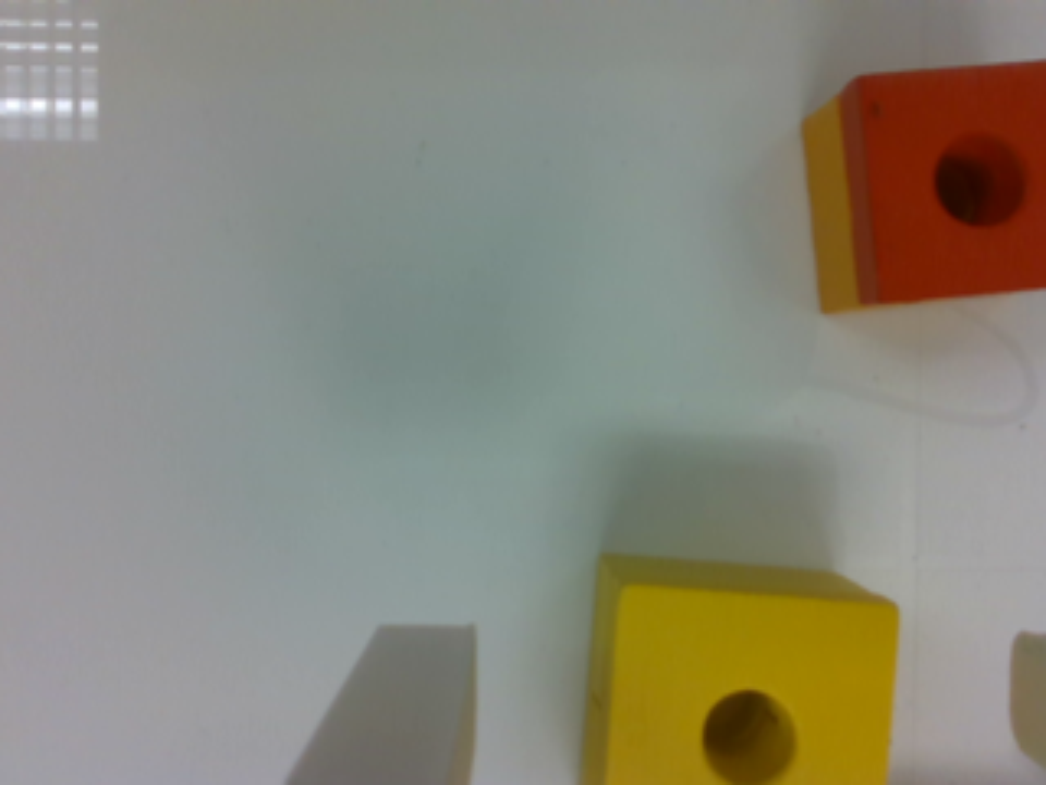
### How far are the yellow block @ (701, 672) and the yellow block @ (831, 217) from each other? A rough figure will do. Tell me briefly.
The real-world distance between the yellow block @ (701, 672) and the yellow block @ (831, 217) is approximately 9 cm.

